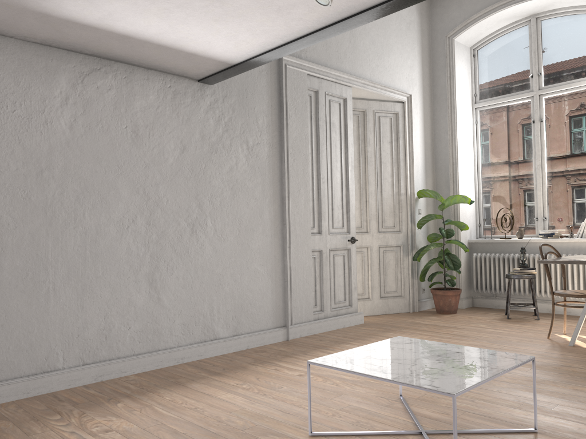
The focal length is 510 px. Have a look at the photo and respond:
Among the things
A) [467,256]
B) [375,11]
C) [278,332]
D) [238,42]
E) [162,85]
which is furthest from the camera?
[467,256]

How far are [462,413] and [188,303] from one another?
7.89 ft

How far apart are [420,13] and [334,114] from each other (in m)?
2.50

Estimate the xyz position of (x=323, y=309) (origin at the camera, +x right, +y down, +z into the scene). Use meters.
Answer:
(0.33, 0.94, 5.59)

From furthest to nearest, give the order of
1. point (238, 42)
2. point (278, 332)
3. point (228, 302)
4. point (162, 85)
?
1. point (278, 332)
2. point (228, 302)
3. point (162, 85)
4. point (238, 42)

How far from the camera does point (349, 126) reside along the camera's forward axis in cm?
602

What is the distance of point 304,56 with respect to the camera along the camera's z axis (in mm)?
5482

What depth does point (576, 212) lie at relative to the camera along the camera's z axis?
21.0 feet

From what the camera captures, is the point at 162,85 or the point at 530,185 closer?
the point at 162,85

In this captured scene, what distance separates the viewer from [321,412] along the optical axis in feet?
9.93

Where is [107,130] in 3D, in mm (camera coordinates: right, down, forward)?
(-1438, -723, 3929)

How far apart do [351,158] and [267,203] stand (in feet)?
4.84

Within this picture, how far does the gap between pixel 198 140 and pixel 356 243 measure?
9.04ft

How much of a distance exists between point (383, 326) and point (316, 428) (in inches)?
124

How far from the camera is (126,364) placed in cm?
394

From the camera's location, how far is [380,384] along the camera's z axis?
3.56 metres

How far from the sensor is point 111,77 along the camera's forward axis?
397 cm

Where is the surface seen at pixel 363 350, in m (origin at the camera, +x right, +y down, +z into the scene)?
(0.40, 0.72, 2.89)

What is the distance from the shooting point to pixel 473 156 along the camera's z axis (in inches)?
289

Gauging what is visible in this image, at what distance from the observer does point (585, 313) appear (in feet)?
14.8

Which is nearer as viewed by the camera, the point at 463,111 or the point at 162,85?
the point at 162,85

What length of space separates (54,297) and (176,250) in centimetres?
104

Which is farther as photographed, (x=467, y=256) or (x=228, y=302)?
(x=467, y=256)
